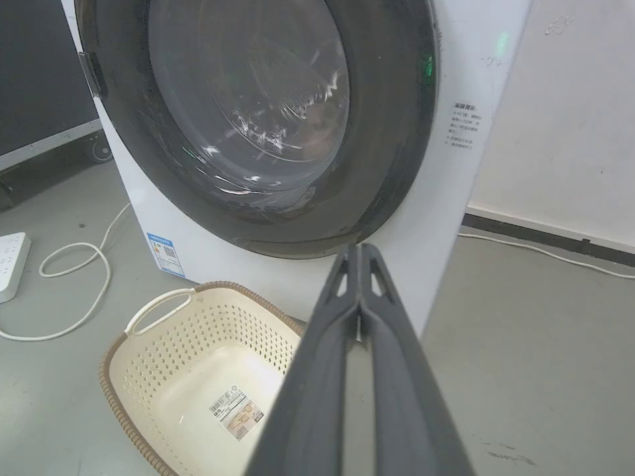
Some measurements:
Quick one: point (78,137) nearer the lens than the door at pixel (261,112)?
nope
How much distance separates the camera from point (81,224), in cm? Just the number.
99.7
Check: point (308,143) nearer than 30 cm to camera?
nope
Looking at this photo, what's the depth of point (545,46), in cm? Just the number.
64.4
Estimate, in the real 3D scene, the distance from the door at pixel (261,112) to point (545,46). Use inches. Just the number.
25.6
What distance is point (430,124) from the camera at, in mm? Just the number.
297
